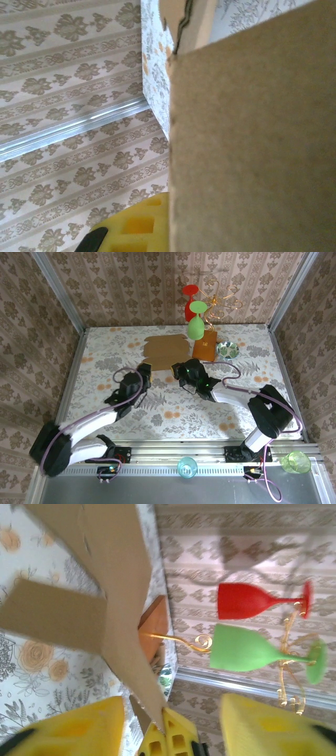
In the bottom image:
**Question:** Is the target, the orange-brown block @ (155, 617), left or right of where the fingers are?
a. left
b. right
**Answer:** a.

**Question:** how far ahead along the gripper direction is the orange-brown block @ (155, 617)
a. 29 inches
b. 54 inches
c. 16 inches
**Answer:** c.

